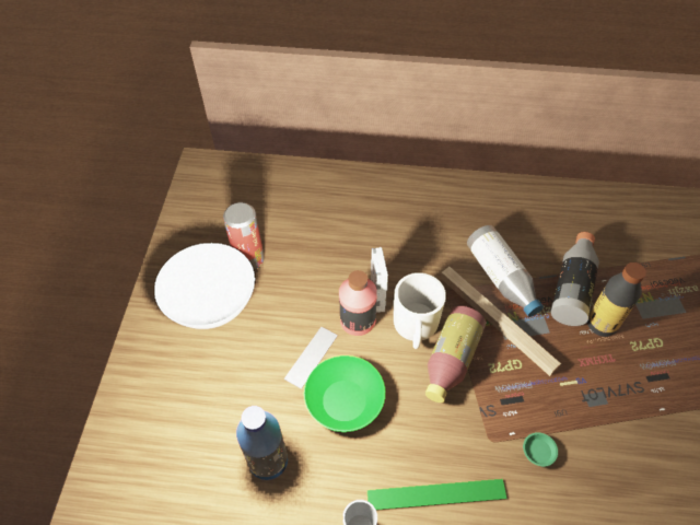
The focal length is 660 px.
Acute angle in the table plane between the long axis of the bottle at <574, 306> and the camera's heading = 21°
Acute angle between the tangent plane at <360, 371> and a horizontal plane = 50°
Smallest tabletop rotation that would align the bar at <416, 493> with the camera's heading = 86°
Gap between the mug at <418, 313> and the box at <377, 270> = 1.6 cm
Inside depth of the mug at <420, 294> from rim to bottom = 8.5 cm
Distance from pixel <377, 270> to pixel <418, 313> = 13.5 cm
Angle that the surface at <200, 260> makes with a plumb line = 28°
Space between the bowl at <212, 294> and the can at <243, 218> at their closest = 1.1 cm
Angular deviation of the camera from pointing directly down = 35°
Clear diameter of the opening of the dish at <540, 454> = 4.5 cm
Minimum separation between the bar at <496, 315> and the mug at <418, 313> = 5.3 cm
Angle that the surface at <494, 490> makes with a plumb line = 90°
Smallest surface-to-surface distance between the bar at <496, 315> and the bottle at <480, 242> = 2.5 cm
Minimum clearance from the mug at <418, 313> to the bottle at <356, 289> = 2.9 cm
